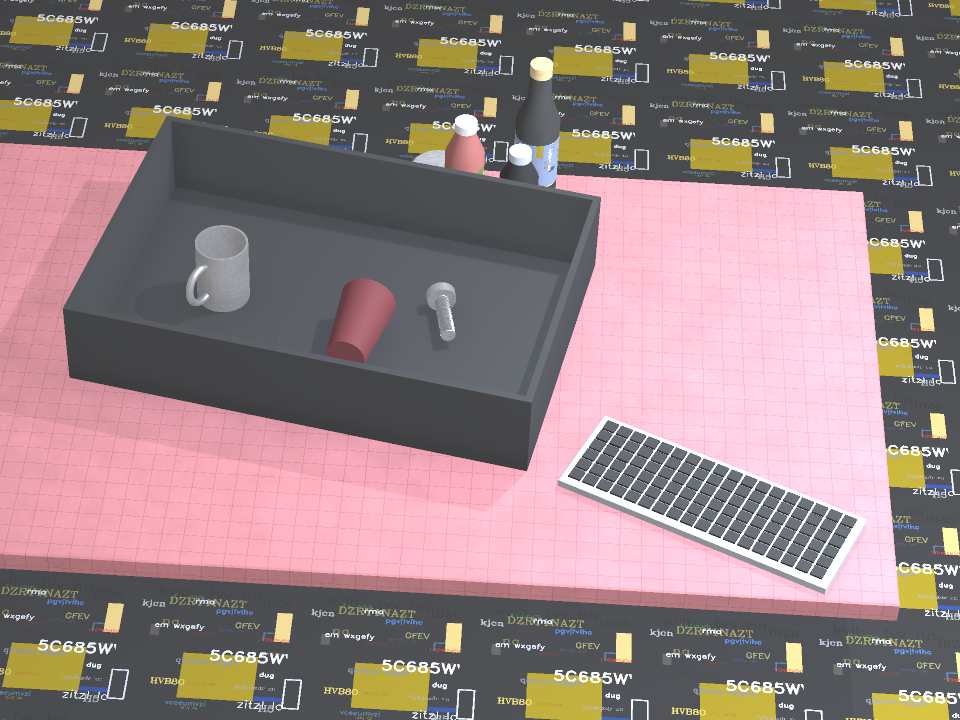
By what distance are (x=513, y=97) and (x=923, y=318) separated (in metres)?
0.93

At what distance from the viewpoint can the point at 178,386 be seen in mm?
3381

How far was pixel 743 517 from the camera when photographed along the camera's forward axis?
10.704 feet

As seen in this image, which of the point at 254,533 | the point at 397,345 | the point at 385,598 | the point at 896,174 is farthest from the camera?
the point at 896,174

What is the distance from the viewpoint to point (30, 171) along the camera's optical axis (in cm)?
371.0

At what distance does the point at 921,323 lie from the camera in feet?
15.41

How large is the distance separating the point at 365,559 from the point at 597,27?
2285 millimetres

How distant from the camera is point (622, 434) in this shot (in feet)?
11.02

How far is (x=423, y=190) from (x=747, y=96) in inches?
66.47

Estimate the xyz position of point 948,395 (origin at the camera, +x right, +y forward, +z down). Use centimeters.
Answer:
(79.8, 456.8, 6.0)

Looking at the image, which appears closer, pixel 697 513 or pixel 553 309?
pixel 697 513

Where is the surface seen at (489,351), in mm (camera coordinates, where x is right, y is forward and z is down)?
(12, 3478, -11)

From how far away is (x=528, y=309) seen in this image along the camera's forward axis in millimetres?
3539

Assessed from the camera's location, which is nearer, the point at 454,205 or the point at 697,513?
the point at 697,513

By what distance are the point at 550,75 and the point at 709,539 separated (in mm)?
695

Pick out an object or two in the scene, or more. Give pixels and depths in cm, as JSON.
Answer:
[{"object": "bolt", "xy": [442, 305], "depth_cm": 349.7}, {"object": "keyboard", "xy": [713, 504], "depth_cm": 327.6}]

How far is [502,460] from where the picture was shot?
10.915 ft

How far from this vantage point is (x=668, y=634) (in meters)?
4.16
